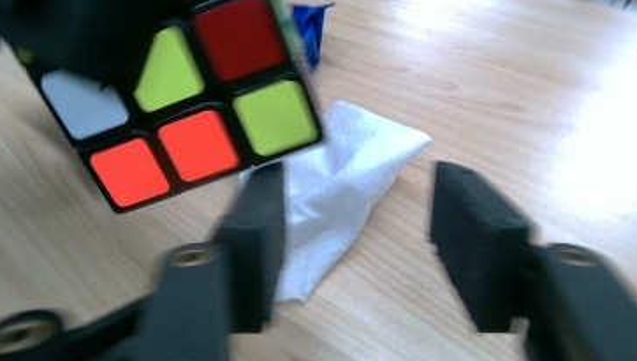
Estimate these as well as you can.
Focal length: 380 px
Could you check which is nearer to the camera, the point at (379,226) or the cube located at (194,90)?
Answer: the cube located at (194,90)
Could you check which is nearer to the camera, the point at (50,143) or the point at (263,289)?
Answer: the point at (263,289)
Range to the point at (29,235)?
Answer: 7.7 inches
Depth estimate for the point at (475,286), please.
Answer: 2.8 inches
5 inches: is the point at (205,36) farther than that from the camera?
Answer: no
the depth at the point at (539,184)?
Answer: 8.4 inches
